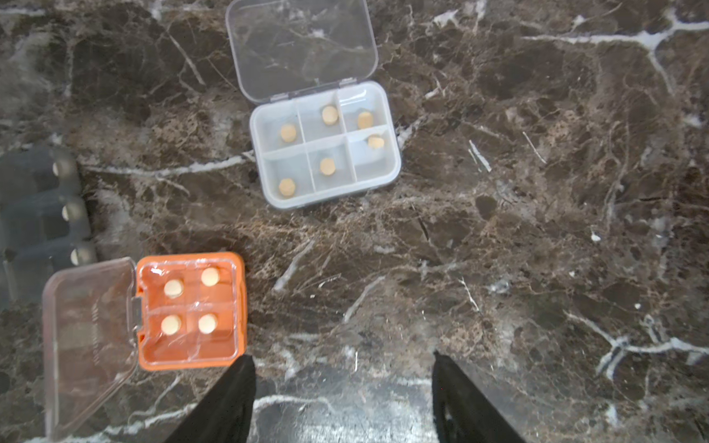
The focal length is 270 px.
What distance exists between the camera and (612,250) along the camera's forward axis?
21.3cm

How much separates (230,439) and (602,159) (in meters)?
0.28

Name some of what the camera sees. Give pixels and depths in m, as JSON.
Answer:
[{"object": "white six-compartment pillbox", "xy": [325, 143], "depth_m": 0.179}, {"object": "orange square pillbox", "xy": [192, 311], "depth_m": 0.179}]

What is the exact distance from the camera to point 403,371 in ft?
0.65

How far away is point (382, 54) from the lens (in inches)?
7.97

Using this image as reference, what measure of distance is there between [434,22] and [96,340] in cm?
28.7

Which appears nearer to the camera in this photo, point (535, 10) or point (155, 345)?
point (155, 345)

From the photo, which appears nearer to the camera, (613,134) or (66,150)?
(66,150)

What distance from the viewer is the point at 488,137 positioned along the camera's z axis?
8.16 inches

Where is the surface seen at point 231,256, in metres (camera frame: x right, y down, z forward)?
(-0.080, 0.021, 0.174)

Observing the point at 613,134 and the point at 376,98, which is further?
the point at 613,134

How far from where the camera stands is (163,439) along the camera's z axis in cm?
18.4

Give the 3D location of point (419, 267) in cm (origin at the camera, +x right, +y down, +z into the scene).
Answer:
(4.7, 3.1, 20.1)

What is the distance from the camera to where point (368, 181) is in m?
0.18

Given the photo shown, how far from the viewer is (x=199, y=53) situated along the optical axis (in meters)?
0.19

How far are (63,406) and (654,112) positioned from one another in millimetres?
401

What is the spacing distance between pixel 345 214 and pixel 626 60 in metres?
0.24

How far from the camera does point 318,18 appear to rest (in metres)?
0.20
